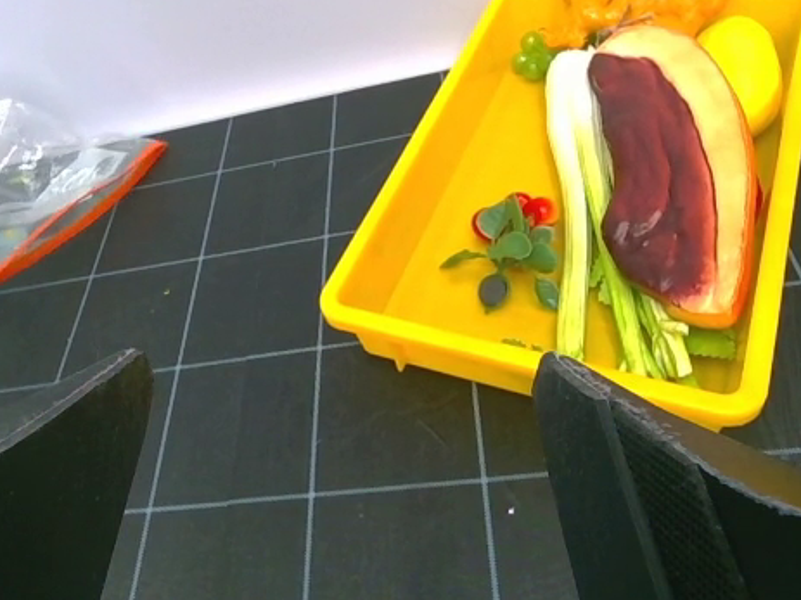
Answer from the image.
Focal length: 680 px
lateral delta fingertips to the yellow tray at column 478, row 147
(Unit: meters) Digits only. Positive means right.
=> +0.105
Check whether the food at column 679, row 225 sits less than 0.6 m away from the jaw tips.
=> Yes.
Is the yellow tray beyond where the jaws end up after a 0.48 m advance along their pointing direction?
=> No.
